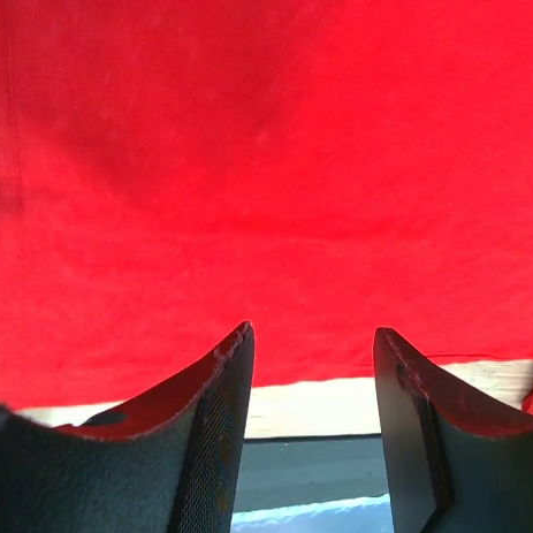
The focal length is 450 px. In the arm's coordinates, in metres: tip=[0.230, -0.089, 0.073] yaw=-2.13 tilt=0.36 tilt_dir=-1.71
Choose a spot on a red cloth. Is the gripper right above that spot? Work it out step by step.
Red cloth: at (455, 173)
Where the gripper would land: (269, 228)
Gap right in the image ≈ 0.087 m
Gap up in the image ≈ 0.012 m
Image right, in the arm's axes = (cos(yaw), sin(yaw)) = (cos(-2.13), sin(-2.13)) = (-0.531, -0.848)
Image up, in the arm's axes = (-sin(yaw), cos(yaw)) = (0.848, -0.531)
Move = gap right · image right + gap up · image up = 0.087 · (-0.531, -0.848) + 0.012 · (0.848, -0.531) = (-0.036, -0.080) m
New position = tip + move = (0.230, -0.089) + (-0.036, -0.080) = (0.194, -0.169) m
Length of the move = √((-0.036)² + (-0.080)²) = 0.088 m
Lined up (within 0.02 m)? 0.088 ≥ 0.02, so no
